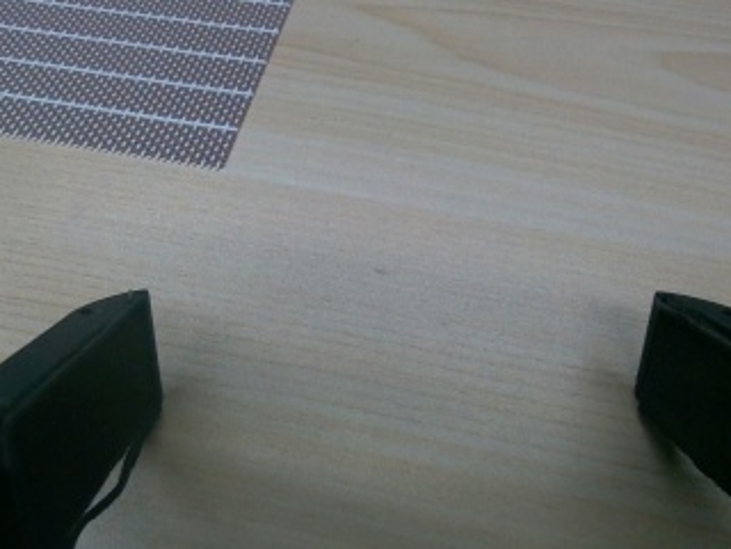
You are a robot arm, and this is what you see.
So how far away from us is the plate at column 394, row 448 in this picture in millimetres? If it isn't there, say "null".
null
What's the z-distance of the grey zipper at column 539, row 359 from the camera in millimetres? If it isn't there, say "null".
null
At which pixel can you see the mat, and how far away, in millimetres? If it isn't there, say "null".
column 76, row 69, 135 millimetres
